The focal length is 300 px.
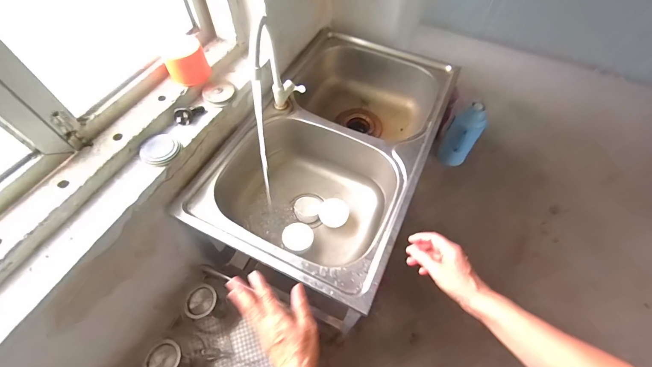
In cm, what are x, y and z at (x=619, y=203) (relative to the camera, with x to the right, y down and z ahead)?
(152.2, 10.3, 155.6)

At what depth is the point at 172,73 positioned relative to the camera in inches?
27.34

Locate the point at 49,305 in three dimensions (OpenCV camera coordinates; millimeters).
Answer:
(-474, 209, 514)

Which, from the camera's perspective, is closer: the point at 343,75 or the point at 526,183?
the point at 343,75

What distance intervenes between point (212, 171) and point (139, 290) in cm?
31.6

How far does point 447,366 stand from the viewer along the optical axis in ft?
3.97

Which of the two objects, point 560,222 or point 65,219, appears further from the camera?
point 560,222

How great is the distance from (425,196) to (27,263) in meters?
1.66

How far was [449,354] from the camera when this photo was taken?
121.7cm

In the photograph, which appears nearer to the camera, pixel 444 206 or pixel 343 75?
pixel 343 75

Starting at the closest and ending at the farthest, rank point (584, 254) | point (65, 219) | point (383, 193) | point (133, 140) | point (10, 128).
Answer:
point (10, 128) → point (65, 219) → point (133, 140) → point (383, 193) → point (584, 254)

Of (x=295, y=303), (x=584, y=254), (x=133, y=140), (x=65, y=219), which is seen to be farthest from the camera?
(x=584, y=254)

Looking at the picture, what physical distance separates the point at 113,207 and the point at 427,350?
125.6 cm

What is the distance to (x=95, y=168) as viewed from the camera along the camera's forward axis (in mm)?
584

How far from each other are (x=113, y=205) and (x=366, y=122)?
78.1 centimetres

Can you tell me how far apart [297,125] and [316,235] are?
315mm

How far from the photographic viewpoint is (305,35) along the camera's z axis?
924 mm

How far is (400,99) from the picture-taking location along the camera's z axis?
104.7 centimetres

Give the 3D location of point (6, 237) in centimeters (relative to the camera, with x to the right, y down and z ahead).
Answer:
(-53.7, 9.1, 50.5)

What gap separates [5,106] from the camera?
1.557 feet

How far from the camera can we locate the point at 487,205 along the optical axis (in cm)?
165.1

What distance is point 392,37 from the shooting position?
112.0 centimetres

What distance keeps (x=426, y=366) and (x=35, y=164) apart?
56.00 inches
